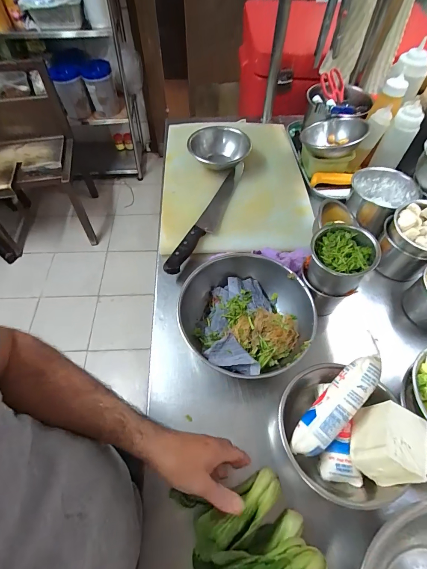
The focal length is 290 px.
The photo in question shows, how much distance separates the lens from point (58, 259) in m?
1.799

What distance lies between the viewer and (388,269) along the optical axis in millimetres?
615

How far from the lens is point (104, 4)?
1325mm

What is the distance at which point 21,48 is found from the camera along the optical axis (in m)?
1.611

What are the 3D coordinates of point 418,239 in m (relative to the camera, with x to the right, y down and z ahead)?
(0.378, -0.083, 0.539)

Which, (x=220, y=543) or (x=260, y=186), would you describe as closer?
(x=220, y=543)

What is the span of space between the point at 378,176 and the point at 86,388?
28.31 inches

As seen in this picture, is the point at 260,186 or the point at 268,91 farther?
the point at 268,91

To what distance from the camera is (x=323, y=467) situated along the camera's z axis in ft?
1.303

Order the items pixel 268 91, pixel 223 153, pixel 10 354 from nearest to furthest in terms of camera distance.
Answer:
pixel 10 354, pixel 223 153, pixel 268 91

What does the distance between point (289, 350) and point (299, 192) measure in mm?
400

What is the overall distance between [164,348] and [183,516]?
26.3 centimetres

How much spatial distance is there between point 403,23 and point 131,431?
1.111m

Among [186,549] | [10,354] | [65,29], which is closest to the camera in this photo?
[10,354]

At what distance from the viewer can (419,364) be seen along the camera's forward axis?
420 mm

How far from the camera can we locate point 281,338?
0.469 meters

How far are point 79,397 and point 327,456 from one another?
0.331 meters

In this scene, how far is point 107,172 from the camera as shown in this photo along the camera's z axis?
2.134 m

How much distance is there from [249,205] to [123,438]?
1.813 ft

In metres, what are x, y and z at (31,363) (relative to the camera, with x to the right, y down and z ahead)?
(-0.199, 0.087, 0.321)

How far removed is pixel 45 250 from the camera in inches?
70.49

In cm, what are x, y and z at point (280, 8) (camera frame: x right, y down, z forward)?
(16.4, -67.1, 71.2)

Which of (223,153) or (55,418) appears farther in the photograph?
(223,153)
